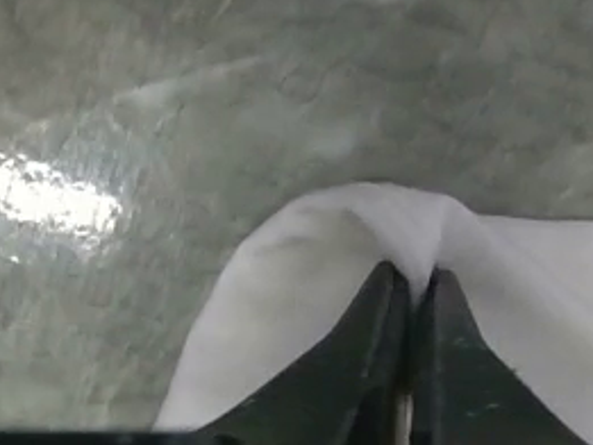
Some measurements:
Estimate the real-world distance between the surface at (407, 212) and the surface at (466, 325). Use cm. Round it. Leave out the unit. -> 5
depth from camera for the surface at (466, 325)
Use cm. Round it. Leave out the unit. -> 11
Tell me which of the surface at (278, 396) and the surface at (121, 387) is more distant from the lens. -> surface at (121, 387)
From the camera, how far is the surface at (110, 148) (cm)? Round it. Leave out the unit. -> 15
Report the point-to-point distance between the surface at (121, 387) and the surface at (569, 139). Use cm. Round it. Leave out the unit. -> 9
So how far away from us is the surface at (571, 105) in this picture (cm)? Round it. Leave out the unit. -> 16
